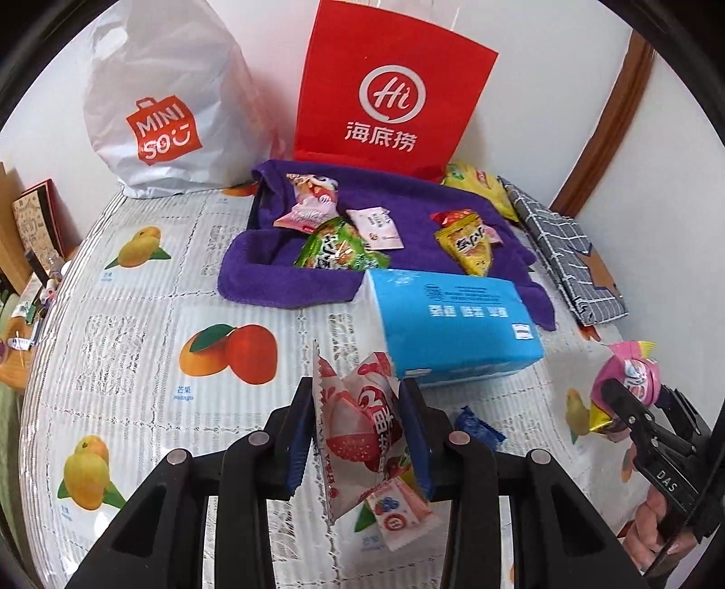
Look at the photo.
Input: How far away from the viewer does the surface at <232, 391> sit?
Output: approximately 18.9 centimeters
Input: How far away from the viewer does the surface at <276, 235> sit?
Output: approximately 26.0 centimeters
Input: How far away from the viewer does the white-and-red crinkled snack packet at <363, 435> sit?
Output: approximately 9.0 centimeters
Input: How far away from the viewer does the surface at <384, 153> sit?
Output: approximately 34.0 centimeters
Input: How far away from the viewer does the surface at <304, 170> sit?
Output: approximately 33.5 centimeters
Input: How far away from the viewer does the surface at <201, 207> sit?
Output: approximately 29.1 centimeters
